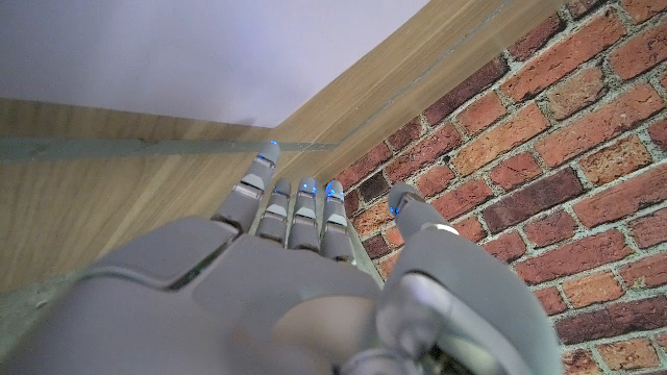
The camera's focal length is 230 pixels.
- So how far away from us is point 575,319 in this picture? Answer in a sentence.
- Its depth is about 505 mm.
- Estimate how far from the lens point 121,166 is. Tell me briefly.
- About 156 mm from the camera.
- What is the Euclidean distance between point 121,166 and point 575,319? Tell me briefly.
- 798 mm or so.
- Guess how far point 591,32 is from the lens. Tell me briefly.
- 429 mm or so.
